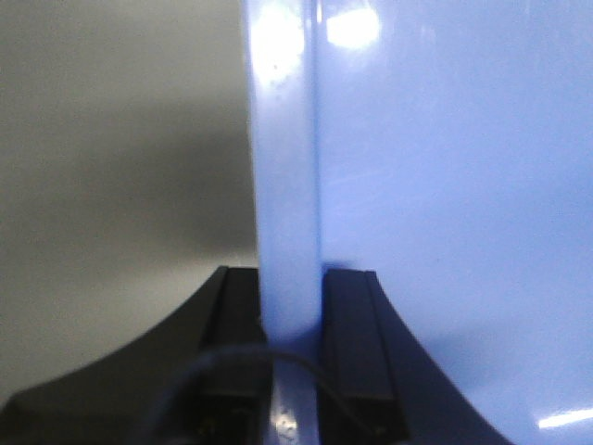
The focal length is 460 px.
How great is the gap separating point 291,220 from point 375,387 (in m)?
0.032

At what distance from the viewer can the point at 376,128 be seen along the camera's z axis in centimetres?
12.8

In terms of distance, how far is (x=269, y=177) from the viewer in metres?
0.083

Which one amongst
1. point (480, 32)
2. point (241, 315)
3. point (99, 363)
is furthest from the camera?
point (480, 32)

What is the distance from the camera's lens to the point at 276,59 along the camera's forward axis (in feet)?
0.249

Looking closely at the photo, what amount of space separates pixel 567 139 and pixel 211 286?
4.43 inches

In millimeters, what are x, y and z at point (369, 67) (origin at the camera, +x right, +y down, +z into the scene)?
(22, -36, 123)

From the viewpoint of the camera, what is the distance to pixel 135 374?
67 mm

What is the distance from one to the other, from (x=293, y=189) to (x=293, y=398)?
4.7 centimetres

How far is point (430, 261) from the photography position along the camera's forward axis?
143 mm

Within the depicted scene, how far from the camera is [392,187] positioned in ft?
0.442

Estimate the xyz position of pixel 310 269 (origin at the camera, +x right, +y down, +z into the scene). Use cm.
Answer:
(0.5, 1.3, 8.9)

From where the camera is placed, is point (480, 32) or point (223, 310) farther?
point (480, 32)

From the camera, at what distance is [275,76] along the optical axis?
0.255ft

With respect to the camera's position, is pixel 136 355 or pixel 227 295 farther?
pixel 227 295

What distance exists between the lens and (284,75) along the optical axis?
0.255 feet

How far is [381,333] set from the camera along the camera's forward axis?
8.5cm

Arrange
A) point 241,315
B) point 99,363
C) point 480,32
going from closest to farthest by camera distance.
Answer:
point 99,363
point 241,315
point 480,32

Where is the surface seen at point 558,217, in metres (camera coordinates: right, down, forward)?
(0.085, 0.005, 0.144)

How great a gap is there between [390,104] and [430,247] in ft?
0.154

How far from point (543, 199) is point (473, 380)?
6.5cm

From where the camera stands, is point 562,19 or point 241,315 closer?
point 241,315

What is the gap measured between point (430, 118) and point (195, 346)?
9.1 cm
